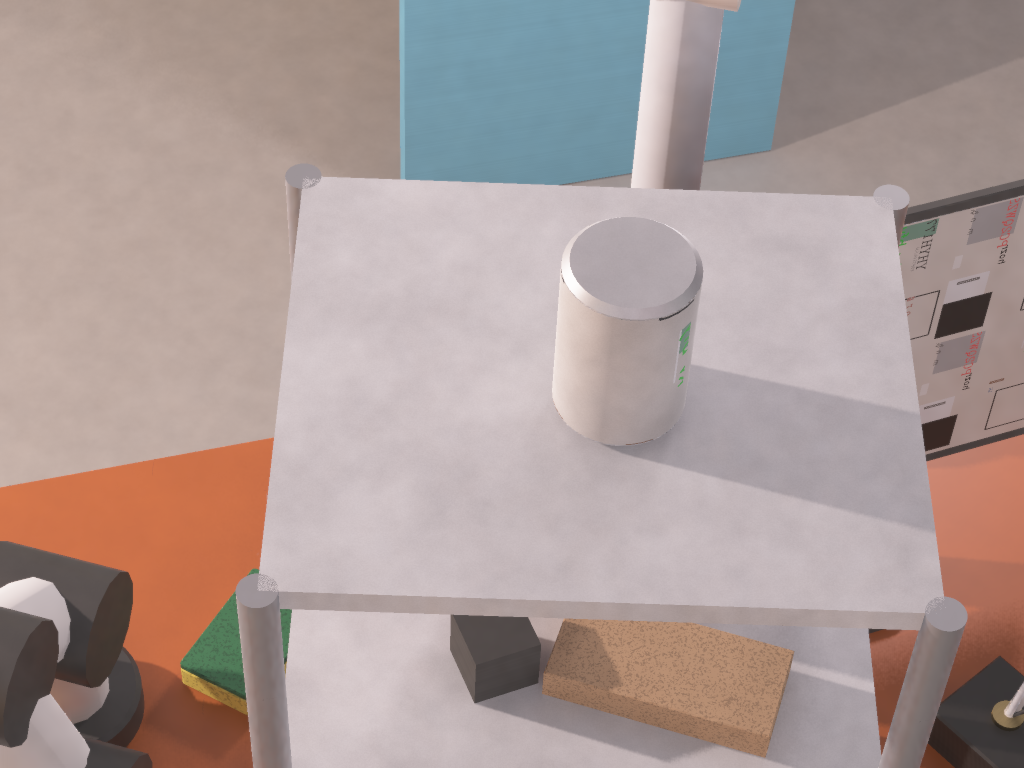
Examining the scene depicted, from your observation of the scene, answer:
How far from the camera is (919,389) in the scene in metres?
1.791

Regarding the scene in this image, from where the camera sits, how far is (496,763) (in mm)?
1326

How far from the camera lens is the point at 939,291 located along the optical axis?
1703 millimetres

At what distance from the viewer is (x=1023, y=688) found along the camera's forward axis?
1.757 m

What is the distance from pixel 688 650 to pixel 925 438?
0.557 m

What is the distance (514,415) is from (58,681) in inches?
24.37

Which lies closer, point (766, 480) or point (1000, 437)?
point (766, 480)

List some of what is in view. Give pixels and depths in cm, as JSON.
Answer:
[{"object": "can", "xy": [625, 330], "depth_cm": 115.9}, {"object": "box", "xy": [673, 678], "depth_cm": 134.1}]

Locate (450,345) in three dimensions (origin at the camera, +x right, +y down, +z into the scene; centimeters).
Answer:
(-3.5, -2.2, 127.9)

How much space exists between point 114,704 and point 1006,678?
710mm

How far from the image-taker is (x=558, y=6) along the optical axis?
3.224m

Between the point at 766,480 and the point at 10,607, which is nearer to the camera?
the point at 766,480

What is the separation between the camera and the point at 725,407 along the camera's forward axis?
1255 mm

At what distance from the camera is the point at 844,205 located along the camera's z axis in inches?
53.68

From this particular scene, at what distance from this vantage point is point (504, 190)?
1.362 m

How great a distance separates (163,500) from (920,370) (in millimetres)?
657

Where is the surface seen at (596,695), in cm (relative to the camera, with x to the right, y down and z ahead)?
(5.0, 18.5, 134.1)

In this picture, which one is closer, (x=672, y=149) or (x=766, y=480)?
(x=766, y=480)
